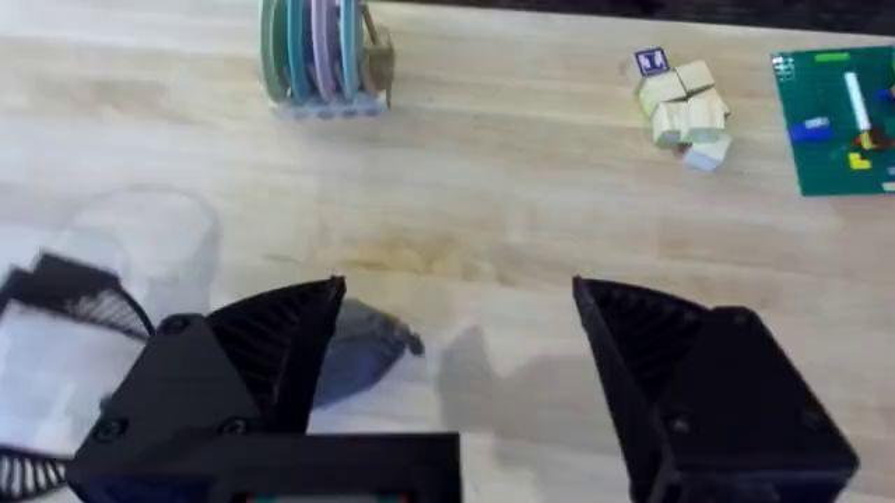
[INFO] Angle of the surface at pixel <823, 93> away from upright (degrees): 86
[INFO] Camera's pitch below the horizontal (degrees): 74
